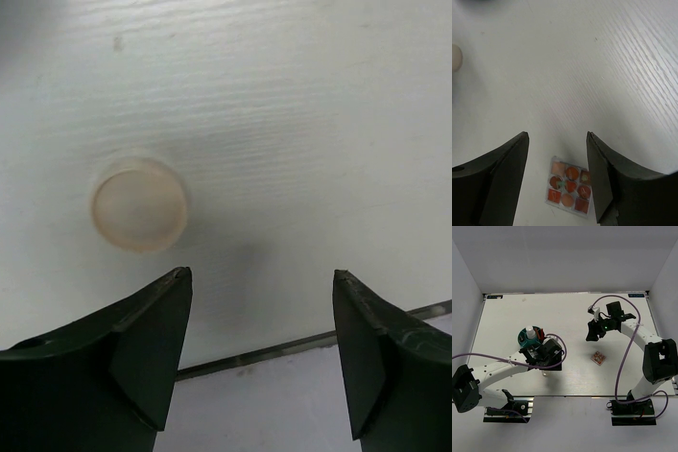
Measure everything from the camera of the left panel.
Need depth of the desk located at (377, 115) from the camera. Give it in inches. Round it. 9 in.
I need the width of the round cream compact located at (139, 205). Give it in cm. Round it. 5 cm.
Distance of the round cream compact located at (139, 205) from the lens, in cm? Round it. 20 cm.
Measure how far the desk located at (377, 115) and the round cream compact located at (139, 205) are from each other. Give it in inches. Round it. 6 in.
